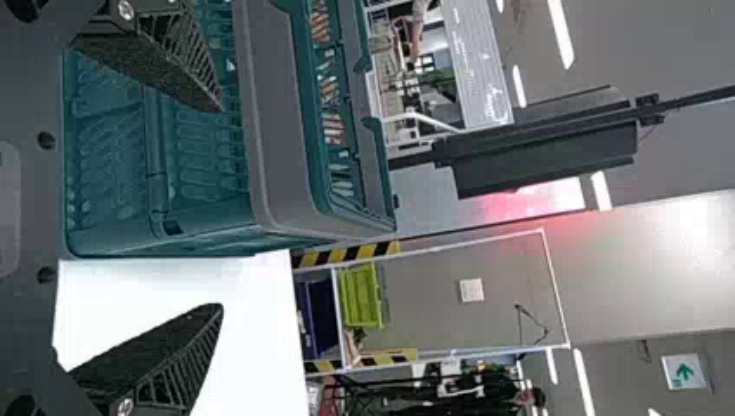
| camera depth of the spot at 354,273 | 2001 mm |
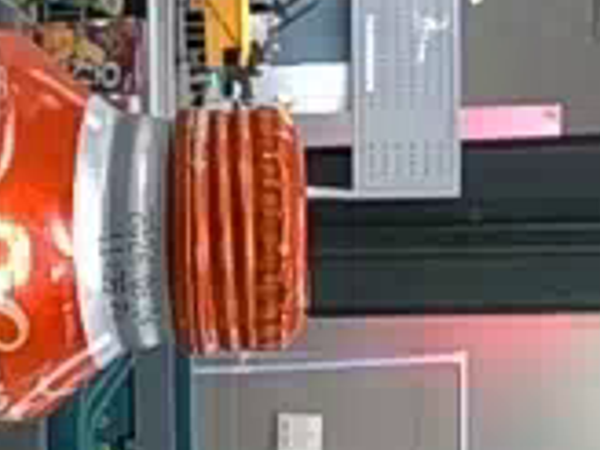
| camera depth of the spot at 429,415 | 2294 mm |
